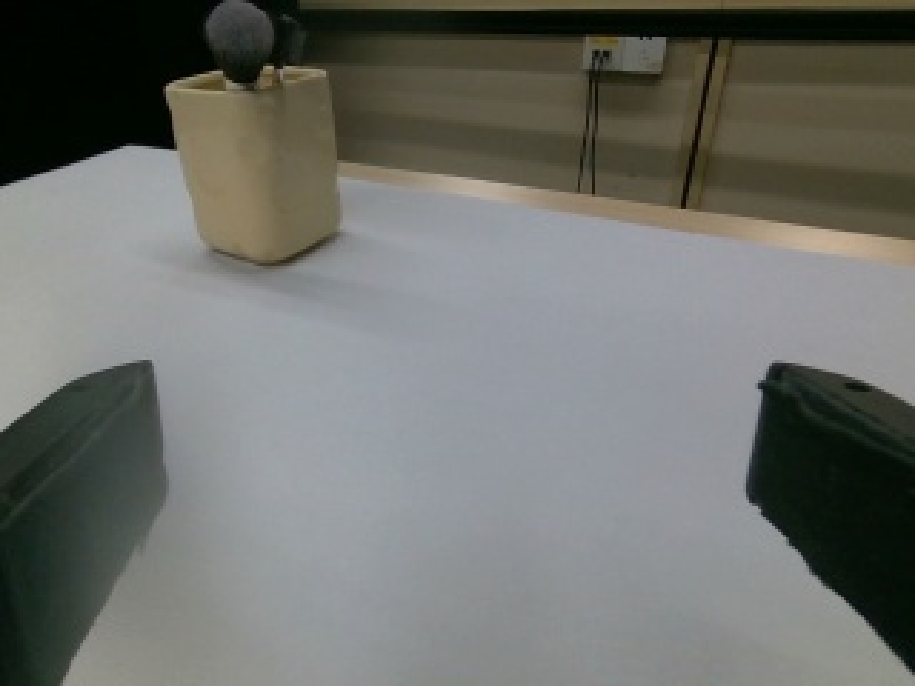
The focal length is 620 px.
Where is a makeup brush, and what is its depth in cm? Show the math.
Location: (238, 30)
Edge pixels: (210, 44), (273, 44)
Size in the image = 273 − 210 = 63 px
Physical size ≈ 3.2 cm
Depth = focal length × physical size ÷ size in the image = 620 × 3.2 ÷ 63 = 31.5 cm
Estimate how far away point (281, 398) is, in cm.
28.4
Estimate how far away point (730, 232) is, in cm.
45.8
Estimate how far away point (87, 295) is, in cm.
38.5
